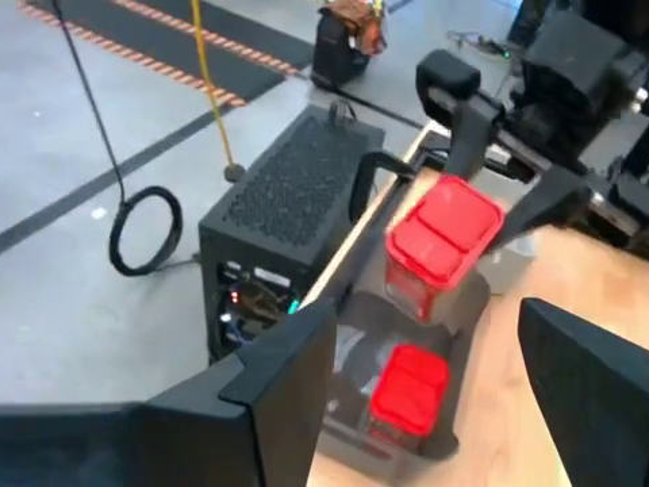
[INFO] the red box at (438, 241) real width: 4.8 cm
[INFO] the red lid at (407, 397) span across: 4.7 cm
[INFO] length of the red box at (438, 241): 8.9 cm
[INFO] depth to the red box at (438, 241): 24.7 cm
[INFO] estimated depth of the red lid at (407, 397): 31.2 cm
